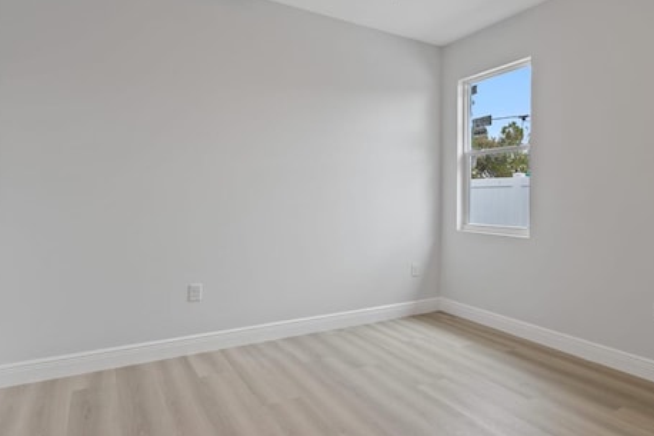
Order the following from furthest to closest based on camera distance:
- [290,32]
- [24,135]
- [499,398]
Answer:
[290,32] > [24,135] > [499,398]

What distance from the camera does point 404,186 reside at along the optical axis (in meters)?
4.12

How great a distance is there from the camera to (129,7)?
304cm

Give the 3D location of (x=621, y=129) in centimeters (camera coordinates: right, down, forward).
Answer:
(198, -60, 266)

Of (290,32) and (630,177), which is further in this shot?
(290,32)

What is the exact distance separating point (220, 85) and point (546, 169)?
2592 millimetres

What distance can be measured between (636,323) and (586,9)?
222cm

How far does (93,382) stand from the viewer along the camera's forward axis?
283 cm

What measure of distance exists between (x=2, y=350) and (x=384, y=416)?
228 cm

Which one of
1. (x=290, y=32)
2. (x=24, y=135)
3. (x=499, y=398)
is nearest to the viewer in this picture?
(x=499, y=398)

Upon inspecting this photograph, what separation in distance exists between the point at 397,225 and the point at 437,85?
152 cm

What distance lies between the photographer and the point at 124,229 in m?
3.08

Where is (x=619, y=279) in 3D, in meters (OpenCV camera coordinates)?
(1.98, 0.42, 2.70)

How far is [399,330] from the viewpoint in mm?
3702

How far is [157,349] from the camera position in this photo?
10.4 ft

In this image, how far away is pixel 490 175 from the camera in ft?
12.5

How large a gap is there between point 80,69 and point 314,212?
1881mm

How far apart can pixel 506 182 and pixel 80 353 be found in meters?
3.41

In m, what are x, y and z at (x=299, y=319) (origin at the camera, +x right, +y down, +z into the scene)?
(-0.21, 0.84, 3.66)

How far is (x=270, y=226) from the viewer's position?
3530mm

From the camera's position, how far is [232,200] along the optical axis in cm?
338

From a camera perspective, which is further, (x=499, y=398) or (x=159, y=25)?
(x=159, y=25)

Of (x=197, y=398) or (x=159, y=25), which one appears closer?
(x=197, y=398)
